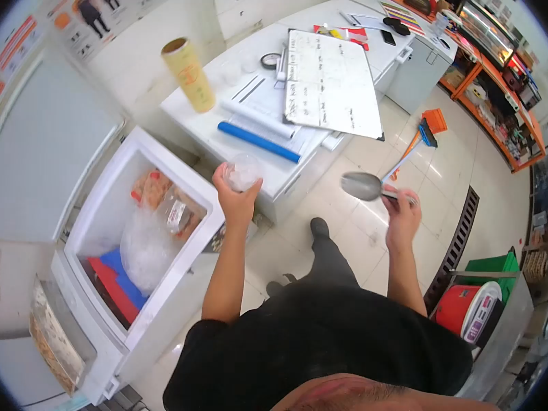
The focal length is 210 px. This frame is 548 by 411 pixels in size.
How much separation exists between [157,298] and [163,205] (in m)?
0.467

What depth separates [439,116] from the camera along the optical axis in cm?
143.9

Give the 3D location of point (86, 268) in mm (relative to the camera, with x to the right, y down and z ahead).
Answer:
(-1018, 346, 757)

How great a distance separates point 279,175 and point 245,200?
234 mm

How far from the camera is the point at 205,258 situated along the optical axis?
711 mm

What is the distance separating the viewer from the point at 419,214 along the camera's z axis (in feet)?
1.227

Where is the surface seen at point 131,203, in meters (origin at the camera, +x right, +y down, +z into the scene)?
(-0.791, -0.007, 0.969)

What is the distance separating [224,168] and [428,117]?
6.821 ft

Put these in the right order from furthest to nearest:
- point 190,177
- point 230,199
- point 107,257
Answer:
1. point 107,257
2. point 190,177
3. point 230,199

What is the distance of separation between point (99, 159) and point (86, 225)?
14.72 inches

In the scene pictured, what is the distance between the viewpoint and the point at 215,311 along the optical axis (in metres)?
0.391

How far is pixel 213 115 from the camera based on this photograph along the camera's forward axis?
704 millimetres

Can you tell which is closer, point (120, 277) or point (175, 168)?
point (175, 168)

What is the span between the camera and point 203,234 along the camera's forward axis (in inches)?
27.56

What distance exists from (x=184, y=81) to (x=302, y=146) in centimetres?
44.9

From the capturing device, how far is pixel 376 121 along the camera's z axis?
692 mm

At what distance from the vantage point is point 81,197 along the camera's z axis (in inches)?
30.31

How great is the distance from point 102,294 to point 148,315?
0.342 meters

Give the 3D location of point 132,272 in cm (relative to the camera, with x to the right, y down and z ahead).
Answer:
(-76.5, 36.8, 90.7)

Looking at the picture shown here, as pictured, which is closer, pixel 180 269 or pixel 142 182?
pixel 180 269

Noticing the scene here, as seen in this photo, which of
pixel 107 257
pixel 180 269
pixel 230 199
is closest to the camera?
pixel 230 199

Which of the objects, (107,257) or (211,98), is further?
(107,257)

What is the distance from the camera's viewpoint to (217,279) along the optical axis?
416mm
